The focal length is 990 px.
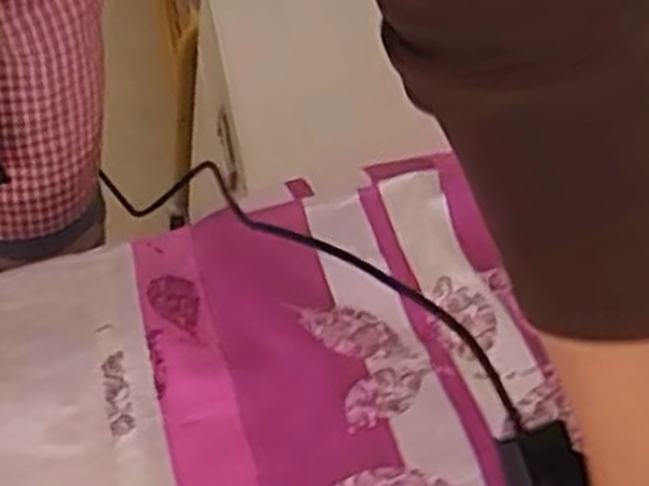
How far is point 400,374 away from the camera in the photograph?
1.788 feet

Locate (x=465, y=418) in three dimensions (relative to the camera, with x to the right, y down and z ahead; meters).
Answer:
(0.073, 0.092, 0.535)

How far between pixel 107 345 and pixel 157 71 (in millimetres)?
713

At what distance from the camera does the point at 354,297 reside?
0.582 meters

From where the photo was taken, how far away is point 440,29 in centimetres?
31.9

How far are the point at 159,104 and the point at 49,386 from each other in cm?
71.9

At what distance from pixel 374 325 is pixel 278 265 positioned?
0.069m

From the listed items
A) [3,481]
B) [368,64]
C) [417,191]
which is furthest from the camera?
[368,64]

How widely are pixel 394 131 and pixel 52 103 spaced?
241 mm

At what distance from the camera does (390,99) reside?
72.3 centimetres

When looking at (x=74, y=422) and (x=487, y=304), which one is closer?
(x=74, y=422)

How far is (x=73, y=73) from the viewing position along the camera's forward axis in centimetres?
63.8

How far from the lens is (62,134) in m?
0.662

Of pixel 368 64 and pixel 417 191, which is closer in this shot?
pixel 417 191

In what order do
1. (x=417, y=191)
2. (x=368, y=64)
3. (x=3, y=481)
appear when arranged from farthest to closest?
(x=368, y=64), (x=417, y=191), (x=3, y=481)

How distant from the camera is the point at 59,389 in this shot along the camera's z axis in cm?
52.2

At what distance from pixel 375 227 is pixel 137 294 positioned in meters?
0.152

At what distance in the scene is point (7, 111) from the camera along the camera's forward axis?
24.96 inches

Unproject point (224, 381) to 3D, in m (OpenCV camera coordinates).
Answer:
(-0.054, 0.075, 0.533)

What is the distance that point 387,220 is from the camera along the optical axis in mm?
619

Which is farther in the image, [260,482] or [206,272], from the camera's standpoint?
[206,272]

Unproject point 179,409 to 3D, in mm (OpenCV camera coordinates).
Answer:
(-77, 88, 520)

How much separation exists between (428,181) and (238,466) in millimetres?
224
